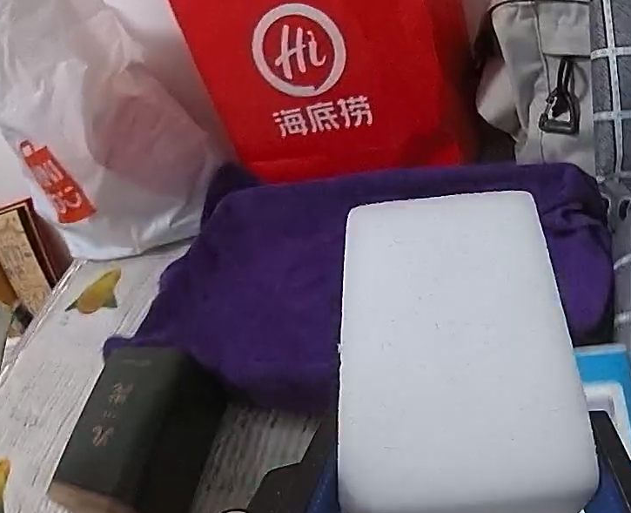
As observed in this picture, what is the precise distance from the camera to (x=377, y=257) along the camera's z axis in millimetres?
118

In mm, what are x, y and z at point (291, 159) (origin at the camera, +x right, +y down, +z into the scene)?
(-26, -92, 514)

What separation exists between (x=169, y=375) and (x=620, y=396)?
0.262 metres

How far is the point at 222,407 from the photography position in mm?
365

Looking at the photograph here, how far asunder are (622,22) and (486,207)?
0.267 meters

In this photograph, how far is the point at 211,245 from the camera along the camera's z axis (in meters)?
0.491

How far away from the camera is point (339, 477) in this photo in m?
0.095

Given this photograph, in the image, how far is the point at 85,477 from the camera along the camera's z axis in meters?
0.288

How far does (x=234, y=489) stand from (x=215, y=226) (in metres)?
0.257

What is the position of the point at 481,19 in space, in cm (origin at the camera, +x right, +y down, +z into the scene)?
(13.2, -20.8, 41.7)

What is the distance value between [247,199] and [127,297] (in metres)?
0.161

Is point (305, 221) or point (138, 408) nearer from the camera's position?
point (138, 408)

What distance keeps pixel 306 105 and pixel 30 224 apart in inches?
26.82

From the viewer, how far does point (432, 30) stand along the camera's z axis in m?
0.382

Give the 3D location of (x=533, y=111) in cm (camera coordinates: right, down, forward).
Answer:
(17.2, -12.1, 40.1)

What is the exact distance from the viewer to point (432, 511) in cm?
8.4

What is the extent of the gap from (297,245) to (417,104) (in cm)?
16.0

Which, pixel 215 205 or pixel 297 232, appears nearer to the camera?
pixel 297 232

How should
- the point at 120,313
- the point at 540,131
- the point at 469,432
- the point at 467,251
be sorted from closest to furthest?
the point at 469,432 → the point at 467,251 → the point at 540,131 → the point at 120,313

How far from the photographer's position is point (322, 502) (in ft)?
0.278

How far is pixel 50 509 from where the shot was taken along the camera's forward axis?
362 mm

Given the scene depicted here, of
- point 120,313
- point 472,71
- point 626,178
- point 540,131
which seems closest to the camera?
point 626,178

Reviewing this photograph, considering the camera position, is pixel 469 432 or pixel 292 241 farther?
pixel 292 241
